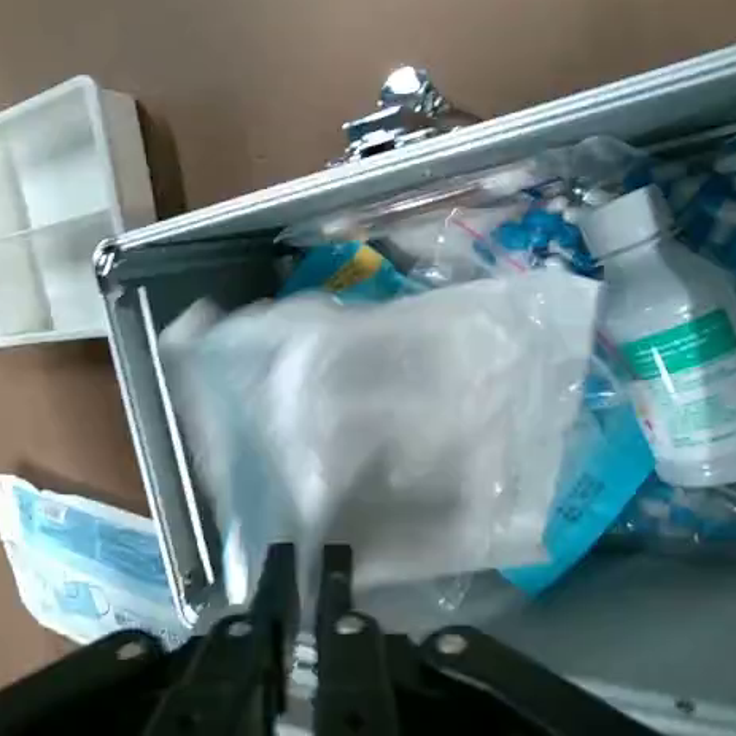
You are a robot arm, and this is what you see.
Of the case located at 471,147 and the disinfectant located at 689,356, which is nearer to your fingertips? -> The nearer one: the case.
